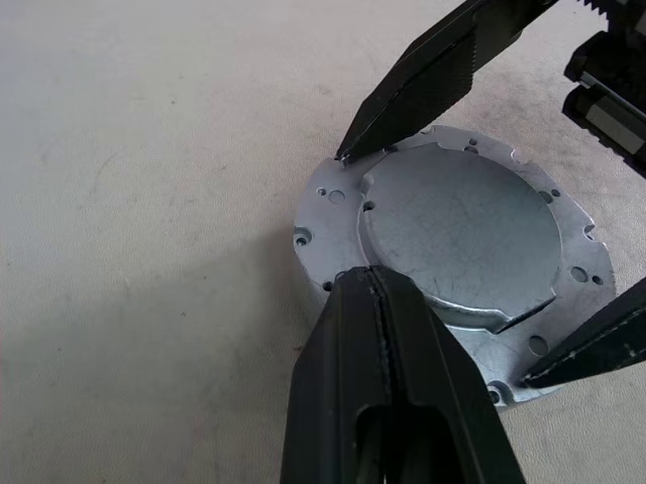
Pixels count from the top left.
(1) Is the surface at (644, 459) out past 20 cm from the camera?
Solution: Nope.
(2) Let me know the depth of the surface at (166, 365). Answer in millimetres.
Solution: The surface at (166, 365) sits about 117 mm away.
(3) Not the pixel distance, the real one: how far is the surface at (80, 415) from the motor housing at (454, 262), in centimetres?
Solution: Best guess: 11.1 cm.
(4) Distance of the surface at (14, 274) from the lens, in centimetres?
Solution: About 12.7 cm from the camera.
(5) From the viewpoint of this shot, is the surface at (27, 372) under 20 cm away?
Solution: Yep.
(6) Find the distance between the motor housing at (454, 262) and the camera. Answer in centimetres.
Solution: About 10.4 cm from the camera.
